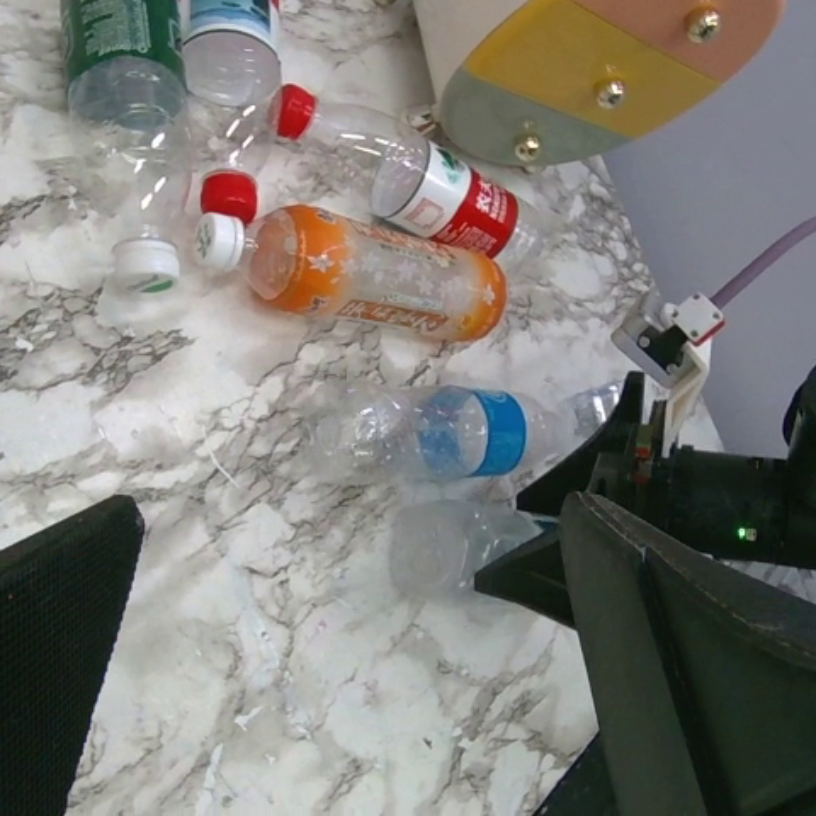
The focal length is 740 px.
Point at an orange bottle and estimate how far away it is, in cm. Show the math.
Pixel: (330, 267)
Edges: (339, 317), (362, 223)
Apparent size = sqrt((362 - 339)^2 + (317 - 223)^2) = 97 px
True size: about 5.8 cm
Distance = focal length * true size / apparent size = 740 * 5.8 / 97 = 44.2 cm
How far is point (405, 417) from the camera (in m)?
0.517
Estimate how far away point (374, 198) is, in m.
0.528
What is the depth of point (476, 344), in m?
0.586
